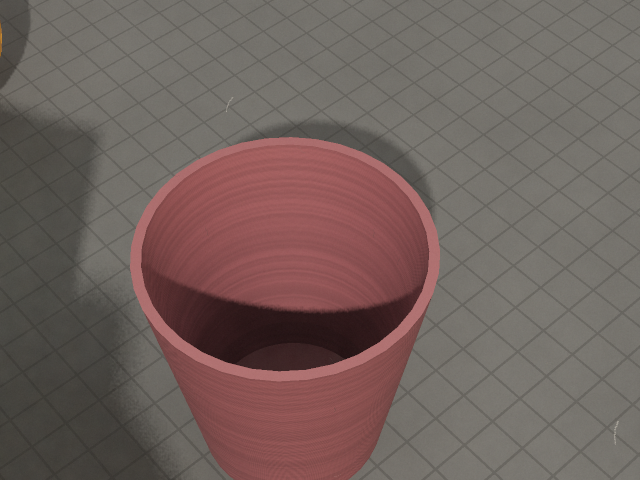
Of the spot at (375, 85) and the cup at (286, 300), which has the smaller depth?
The cup at (286, 300)

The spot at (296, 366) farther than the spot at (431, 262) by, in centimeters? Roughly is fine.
About 8 cm

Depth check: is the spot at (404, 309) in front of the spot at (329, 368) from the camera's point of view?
Nope

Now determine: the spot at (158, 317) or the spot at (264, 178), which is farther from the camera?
The spot at (264, 178)

